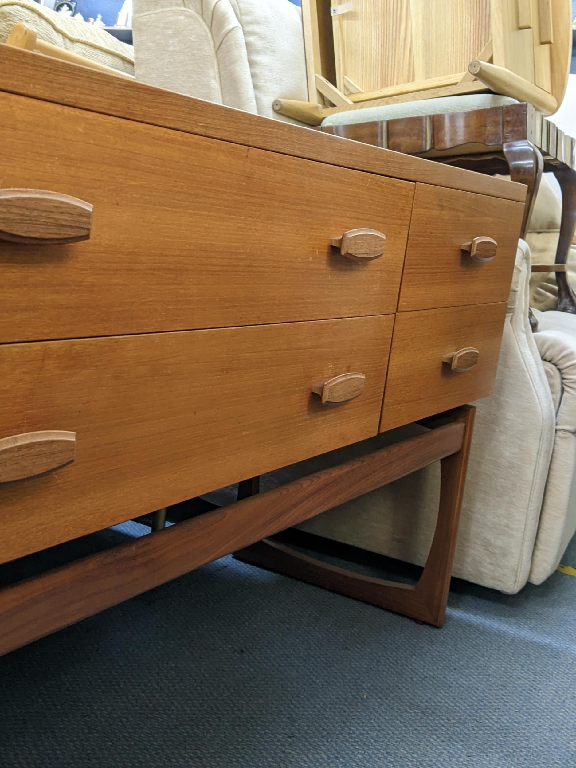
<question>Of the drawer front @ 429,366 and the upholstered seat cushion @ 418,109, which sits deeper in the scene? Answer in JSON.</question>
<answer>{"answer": "upholstered seat cushion"}</answer>
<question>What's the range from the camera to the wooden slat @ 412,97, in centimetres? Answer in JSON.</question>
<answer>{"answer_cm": 221.9}</answer>
